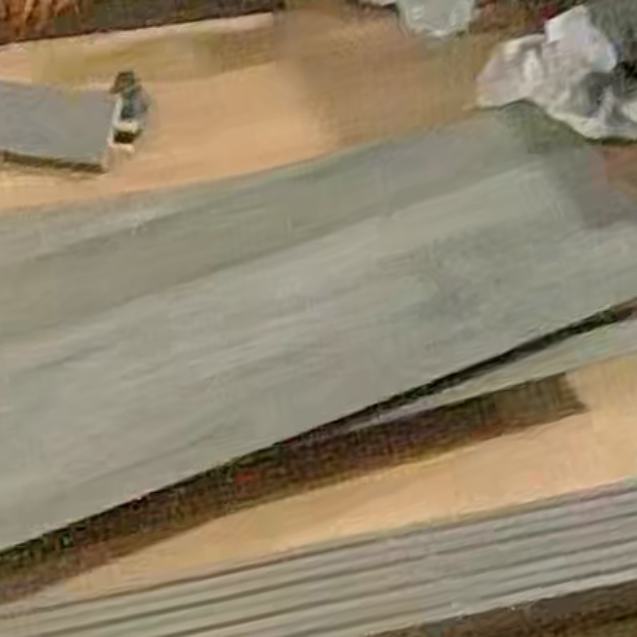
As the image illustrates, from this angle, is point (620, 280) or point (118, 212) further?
point (118, 212)

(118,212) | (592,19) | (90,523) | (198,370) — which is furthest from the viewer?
(592,19)

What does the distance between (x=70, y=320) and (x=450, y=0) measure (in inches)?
20.24

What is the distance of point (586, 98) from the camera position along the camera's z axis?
3.085 feet

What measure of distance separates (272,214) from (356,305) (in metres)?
0.113

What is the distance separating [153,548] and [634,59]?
1.955ft

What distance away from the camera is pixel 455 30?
3.360 feet

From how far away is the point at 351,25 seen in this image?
1.046 m

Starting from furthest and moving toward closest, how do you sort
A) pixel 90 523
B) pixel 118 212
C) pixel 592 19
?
pixel 592 19
pixel 118 212
pixel 90 523

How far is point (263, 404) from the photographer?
2.119ft

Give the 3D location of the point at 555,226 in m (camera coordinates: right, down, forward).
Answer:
(0.160, -0.062, 0.747)

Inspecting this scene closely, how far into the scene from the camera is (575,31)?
95.3cm

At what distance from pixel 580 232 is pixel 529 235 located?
0.109 feet

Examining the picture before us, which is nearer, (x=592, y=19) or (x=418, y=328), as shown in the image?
(x=418, y=328)

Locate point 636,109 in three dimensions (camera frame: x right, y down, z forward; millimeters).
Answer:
(264, -174, 927)

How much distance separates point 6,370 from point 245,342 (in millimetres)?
153

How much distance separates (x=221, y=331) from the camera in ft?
2.286

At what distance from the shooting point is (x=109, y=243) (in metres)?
0.758

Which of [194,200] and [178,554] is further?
[194,200]

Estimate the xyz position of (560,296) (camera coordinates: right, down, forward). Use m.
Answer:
(0.153, -0.014, 0.698)

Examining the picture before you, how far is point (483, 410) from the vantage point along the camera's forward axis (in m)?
0.672

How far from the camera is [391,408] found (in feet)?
2.081

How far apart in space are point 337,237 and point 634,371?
220 mm
